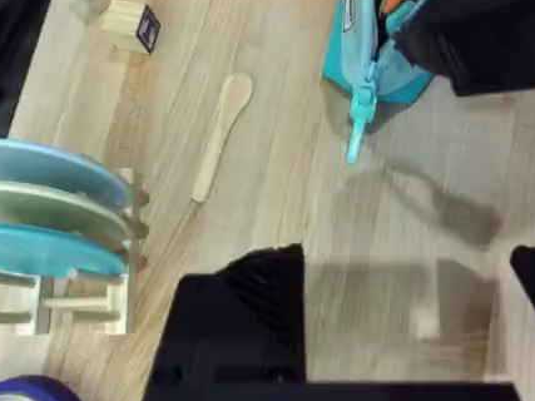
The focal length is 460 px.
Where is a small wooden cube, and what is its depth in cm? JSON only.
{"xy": [132, 24], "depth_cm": 36.1}
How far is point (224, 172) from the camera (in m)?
0.362
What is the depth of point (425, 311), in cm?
33.0
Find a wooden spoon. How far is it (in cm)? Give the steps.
Location: (238, 87)
Edges: (193, 200), (243, 74)
Size in pixels = sqrt((243 - 193)^2 + (200 - 74)^2) = 136 px
True size: about 11.0 cm
Distance = focal length * true size / size in pixels = 460 * 11.0 / 136 = 37.2 cm
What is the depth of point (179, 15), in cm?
39.2
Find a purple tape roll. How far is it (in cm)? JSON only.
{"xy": [40, 389], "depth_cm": 31.9}
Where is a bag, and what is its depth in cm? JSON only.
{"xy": [366, 68], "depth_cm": 30.7}
